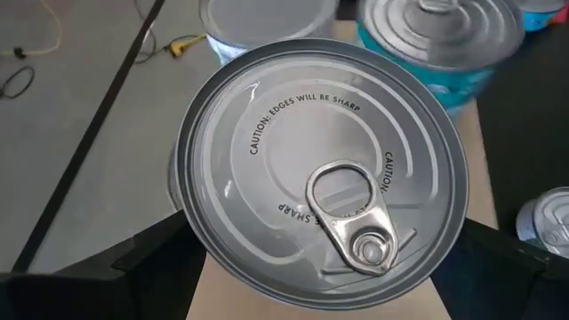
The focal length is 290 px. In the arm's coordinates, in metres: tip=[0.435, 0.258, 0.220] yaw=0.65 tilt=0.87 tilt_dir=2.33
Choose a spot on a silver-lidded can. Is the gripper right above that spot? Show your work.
Silver-lidded can: at (324, 169)
Spot straight below the gripper: (313, 212)
Error right in the image ≈ 0.004 m
Error up in the image ≈ 0.001 m
Image right, in the arm's axes = (cos(yaw), sin(yaw)) = (cos(0.65), sin(0.65)) = (0.796, 0.605)
Image up, in the arm's axes = (-sin(yaw), cos(yaw)) = (-0.605, 0.796)
Move = error right × image right + error up × image up = 0.004 × (0.796, 0.605) + 0.001 × (-0.605, 0.796) = (0.003, 0.003) m
New position = tip + move = (0.435, 0.258) + (0.003, 0.003) = (0.438, 0.261) m
Length of the move = √(0.003² + 0.003²) = 0.004 m
Lined up (within 0.02 m)? 0.004 < 0.02, so yes
